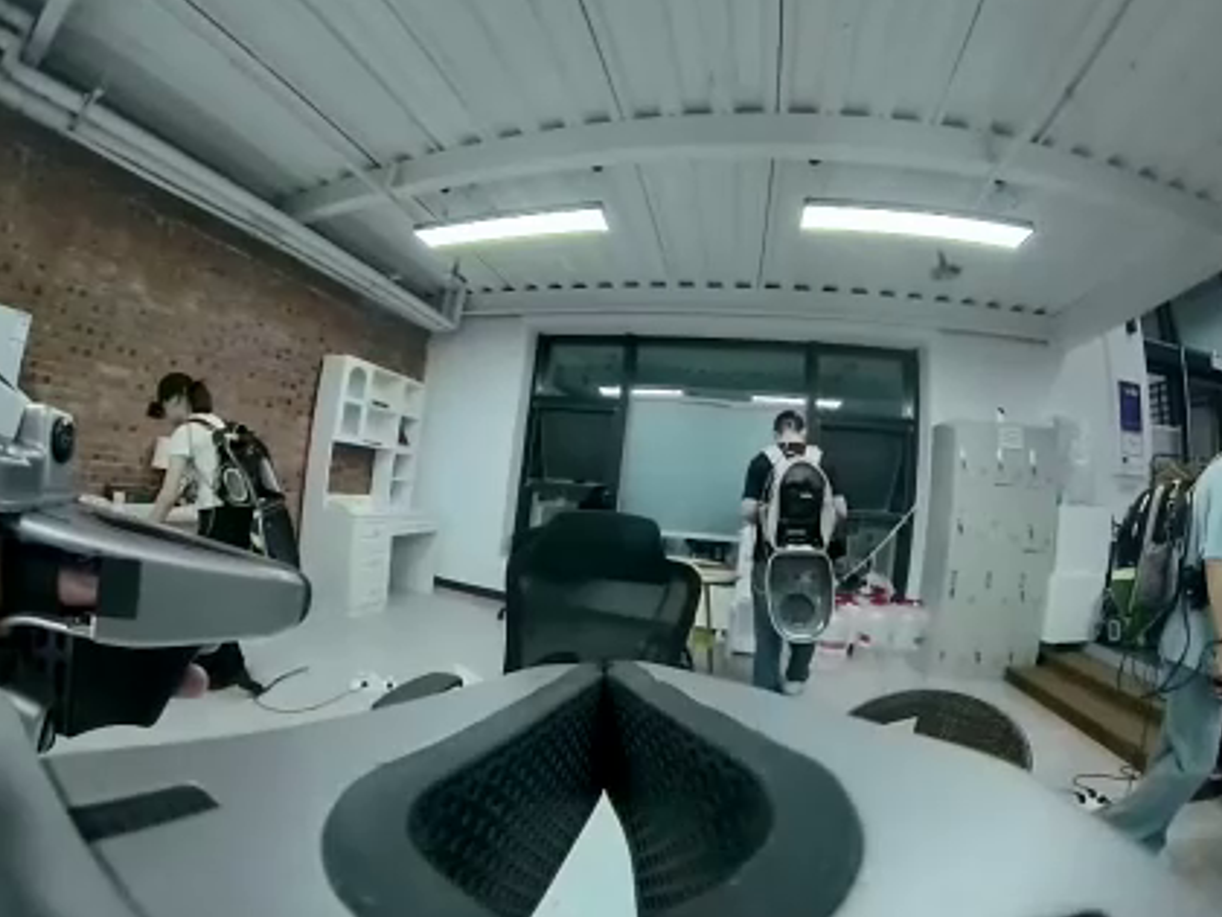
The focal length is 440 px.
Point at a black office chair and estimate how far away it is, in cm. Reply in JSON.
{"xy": [603, 592], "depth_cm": 108.8}
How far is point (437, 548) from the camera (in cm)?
387.3
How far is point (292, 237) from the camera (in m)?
2.360
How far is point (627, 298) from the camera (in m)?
3.727
